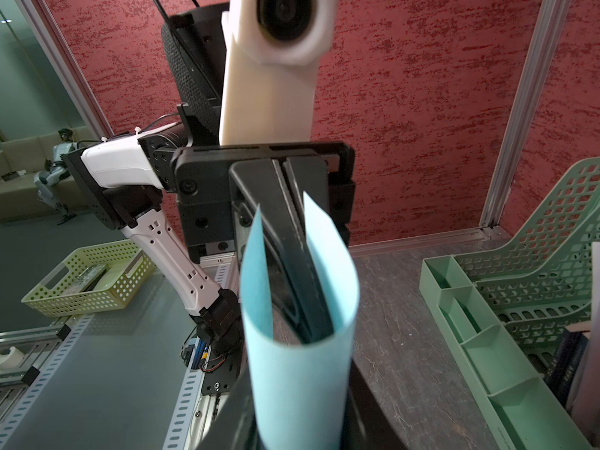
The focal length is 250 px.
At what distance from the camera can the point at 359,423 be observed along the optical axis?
66 mm

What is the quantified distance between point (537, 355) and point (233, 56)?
2.132 feet

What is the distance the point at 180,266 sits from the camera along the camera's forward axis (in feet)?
1.491

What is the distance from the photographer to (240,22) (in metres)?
0.088

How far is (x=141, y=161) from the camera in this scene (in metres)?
0.274

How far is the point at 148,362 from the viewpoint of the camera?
57.7cm

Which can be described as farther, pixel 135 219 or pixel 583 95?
pixel 583 95

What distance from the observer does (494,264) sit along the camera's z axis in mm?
571

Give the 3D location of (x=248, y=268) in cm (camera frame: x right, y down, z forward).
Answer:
(-1.3, 1.0, 6.4)

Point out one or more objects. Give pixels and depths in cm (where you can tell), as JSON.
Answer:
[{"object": "paper", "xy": [299, 381]}, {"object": "green file organiser", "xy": [525, 311], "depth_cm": 53.3}]

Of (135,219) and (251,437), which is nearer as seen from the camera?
(251,437)

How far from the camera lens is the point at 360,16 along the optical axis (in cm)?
51.4

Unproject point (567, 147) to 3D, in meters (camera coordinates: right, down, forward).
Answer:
(0.570, -0.154, 0.543)

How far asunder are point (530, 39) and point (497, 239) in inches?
18.10

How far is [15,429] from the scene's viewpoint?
50.6 centimetres

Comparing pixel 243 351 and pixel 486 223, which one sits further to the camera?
pixel 486 223

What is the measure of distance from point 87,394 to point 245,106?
71.8cm

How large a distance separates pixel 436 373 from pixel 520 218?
19.51 inches
